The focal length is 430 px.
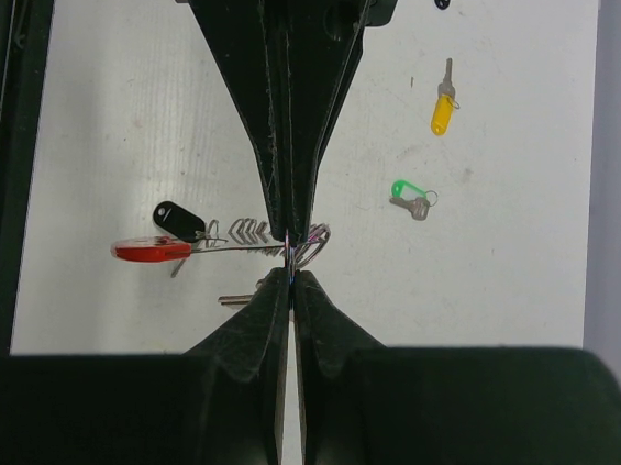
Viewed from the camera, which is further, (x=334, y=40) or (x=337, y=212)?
(x=337, y=212)

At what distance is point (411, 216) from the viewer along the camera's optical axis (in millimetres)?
477

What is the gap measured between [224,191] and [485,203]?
0.330 meters

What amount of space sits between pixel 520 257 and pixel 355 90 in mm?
314

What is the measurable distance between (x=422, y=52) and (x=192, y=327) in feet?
1.251

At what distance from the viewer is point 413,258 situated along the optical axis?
47.8cm

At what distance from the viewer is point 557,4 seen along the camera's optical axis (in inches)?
23.89

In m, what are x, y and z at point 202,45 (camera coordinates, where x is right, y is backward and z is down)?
(-0.092, -0.363, -0.160)

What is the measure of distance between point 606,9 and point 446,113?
1.276 ft

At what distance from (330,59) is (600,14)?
0.761m

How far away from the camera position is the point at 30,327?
0.303 m

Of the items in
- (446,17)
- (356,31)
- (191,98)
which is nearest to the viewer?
(356,31)

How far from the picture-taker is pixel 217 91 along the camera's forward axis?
36.9 cm

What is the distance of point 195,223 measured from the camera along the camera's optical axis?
0.357 meters

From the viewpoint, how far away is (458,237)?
0.512 metres

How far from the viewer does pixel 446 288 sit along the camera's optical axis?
502 mm

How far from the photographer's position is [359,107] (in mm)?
443

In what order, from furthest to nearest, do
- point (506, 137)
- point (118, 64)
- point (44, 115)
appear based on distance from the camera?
point (506, 137), point (118, 64), point (44, 115)

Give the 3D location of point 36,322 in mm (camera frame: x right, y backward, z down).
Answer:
(-197, -305, 65)

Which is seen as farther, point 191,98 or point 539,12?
point 539,12

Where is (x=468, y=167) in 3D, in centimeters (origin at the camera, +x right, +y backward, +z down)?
(18.9, -52.0, -7.8)

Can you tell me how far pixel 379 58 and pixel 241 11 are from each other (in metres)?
0.391

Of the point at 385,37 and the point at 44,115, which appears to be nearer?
the point at 44,115
